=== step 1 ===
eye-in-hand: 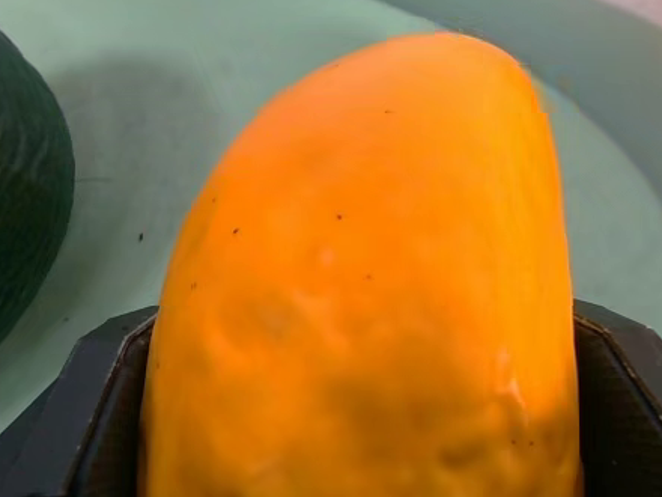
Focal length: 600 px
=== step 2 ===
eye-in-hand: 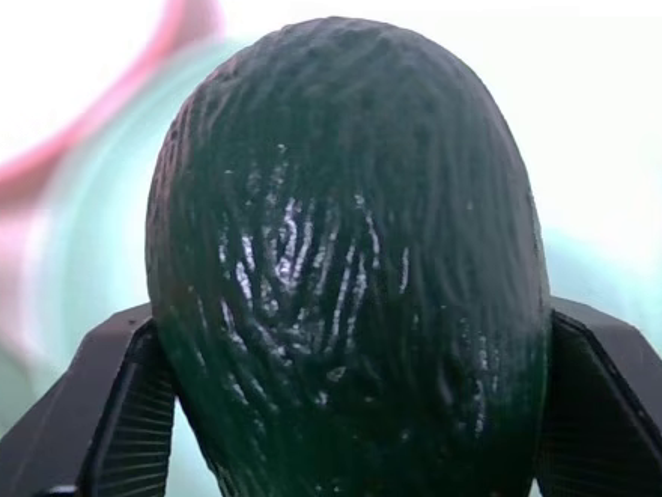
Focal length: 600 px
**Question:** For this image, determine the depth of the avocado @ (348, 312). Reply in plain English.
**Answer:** About 6.4 cm from the camera.

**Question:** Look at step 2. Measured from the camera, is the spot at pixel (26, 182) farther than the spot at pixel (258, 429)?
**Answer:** Yes

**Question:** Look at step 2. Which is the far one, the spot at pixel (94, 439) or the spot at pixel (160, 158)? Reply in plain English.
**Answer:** It's the spot at pixel (160, 158).

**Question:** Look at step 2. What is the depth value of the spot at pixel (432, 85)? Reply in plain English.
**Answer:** Its depth is about 7.8 cm.

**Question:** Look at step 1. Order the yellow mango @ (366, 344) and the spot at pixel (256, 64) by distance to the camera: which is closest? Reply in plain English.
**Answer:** The yellow mango @ (366, 344) is nearer.

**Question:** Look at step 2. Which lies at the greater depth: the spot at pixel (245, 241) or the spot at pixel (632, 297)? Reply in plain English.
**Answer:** I'd go with the spot at pixel (632, 297).

